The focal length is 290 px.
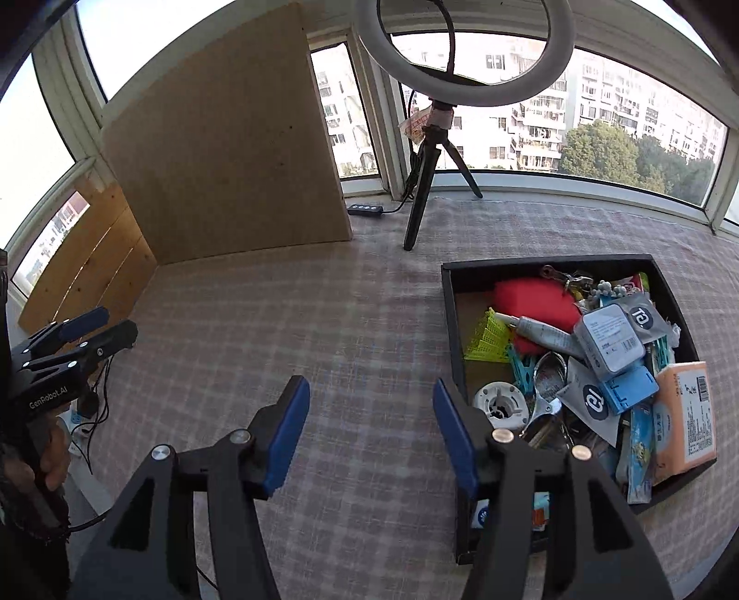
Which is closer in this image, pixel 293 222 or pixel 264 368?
pixel 264 368

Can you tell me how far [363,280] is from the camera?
408 millimetres

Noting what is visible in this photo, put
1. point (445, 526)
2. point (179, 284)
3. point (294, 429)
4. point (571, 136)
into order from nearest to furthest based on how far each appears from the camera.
1. point (294, 429)
2. point (445, 526)
3. point (571, 136)
4. point (179, 284)

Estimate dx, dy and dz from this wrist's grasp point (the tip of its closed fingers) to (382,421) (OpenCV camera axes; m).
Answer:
(0.011, 0.086, 0.158)

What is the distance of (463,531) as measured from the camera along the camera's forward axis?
166 mm

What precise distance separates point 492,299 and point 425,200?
16.8cm

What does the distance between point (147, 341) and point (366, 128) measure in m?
0.60

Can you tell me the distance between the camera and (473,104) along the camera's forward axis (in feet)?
0.85

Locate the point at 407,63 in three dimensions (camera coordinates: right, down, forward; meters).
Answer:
(0.044, -0.292, 0.245)

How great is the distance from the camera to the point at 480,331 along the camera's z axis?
273mm

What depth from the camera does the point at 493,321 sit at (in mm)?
264

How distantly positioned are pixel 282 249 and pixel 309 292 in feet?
0.44

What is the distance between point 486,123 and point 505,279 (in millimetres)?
307

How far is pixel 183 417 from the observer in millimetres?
331

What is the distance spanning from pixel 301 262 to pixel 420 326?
232 mm

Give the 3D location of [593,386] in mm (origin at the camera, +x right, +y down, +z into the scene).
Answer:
(198, 70, 187)

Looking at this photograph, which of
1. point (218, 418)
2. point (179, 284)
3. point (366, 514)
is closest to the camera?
point (366, 514)

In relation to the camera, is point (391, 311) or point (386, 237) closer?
point (391, 311)

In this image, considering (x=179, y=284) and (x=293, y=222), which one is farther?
(x=179, y=284)

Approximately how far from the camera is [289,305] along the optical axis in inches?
16.21

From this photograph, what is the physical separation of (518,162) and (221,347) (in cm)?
62.4

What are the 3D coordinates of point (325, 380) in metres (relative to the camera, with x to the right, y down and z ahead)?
(-0.053, 0.088, 0.329)

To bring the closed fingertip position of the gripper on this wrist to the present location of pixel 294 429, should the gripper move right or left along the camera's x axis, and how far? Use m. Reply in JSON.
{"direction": "left", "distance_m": 0.028}

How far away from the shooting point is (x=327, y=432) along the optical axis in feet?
0.95

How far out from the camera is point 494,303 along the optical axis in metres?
0.32

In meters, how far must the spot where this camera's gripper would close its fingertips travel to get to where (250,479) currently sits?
0.08

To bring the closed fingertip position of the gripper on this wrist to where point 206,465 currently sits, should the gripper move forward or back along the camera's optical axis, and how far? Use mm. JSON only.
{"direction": "back", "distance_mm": 65}
